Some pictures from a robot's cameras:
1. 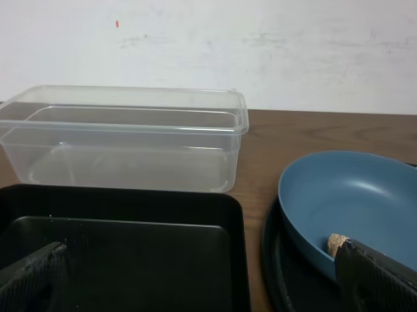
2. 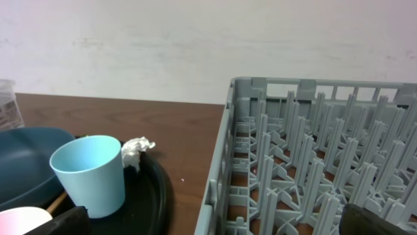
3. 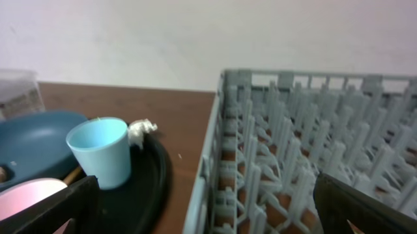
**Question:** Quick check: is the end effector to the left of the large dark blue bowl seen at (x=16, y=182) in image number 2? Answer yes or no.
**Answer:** No.

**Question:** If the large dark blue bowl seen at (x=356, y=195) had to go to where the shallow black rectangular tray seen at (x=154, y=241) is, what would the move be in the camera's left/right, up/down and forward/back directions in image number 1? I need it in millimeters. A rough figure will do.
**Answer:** left: 242, down: 41, back: 56

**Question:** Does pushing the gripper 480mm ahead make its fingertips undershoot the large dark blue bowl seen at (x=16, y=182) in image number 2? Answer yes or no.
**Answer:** No.

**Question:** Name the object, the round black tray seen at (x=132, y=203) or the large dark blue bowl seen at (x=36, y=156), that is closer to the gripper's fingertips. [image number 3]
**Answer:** round black tray

